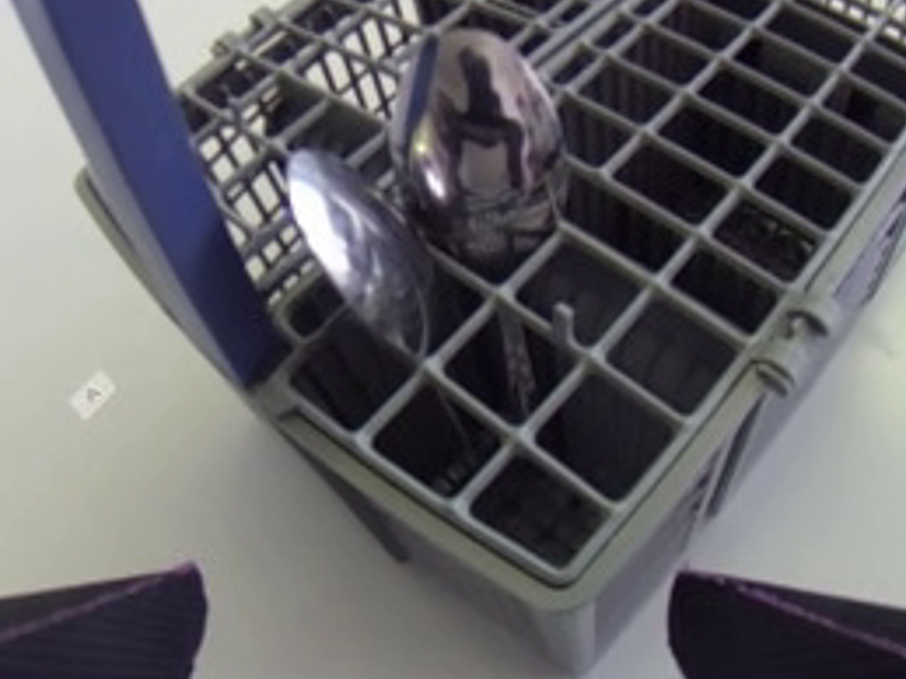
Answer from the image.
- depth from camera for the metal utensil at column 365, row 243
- 11.5 centimeters.
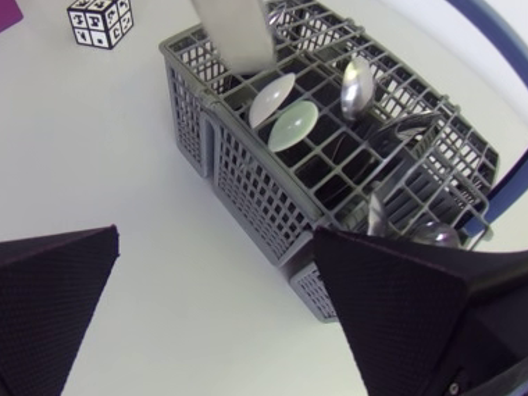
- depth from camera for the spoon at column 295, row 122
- 12.4 centimeters.
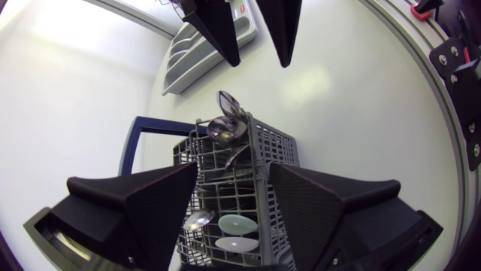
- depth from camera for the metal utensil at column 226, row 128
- 15.1 centimeters.
